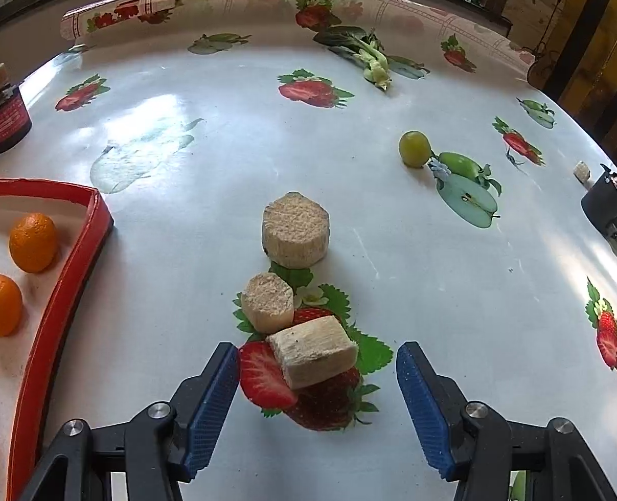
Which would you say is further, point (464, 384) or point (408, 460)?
point (464, 384)

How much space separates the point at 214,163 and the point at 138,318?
11.9 centimetres

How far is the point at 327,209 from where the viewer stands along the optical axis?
0.646 feet

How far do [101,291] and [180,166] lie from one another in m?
0.102

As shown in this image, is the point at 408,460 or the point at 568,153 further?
the point at 568,153

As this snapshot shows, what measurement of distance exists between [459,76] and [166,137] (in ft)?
1.479

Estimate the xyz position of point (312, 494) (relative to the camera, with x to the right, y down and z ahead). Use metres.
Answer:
(0.001, 0.103, 0.105)

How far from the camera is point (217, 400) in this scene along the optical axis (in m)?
0.087

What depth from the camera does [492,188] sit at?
243 millimetres

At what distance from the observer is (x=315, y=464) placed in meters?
0.113

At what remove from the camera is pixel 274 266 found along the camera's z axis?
0.549ft

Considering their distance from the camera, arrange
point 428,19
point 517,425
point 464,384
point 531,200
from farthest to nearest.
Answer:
1. point 428,19
2. point 531,200
3. point 464,384
4. point 517,425

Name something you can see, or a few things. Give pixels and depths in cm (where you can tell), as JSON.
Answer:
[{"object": "table", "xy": [436, 289], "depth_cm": 17.4}, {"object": "dark jar", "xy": [4, 118]}, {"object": "green round fruit", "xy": [414, 150], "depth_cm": 22.2}, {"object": "red-rimmed tray", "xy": [93, 233], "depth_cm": 14.0}]

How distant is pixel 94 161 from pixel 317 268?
0.635 ft

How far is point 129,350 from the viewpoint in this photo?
0.426 feet

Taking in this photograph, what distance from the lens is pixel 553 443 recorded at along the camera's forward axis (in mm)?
50

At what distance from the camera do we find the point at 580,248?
22.4 cm

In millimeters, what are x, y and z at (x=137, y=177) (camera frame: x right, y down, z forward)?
(-119, -52, 194)
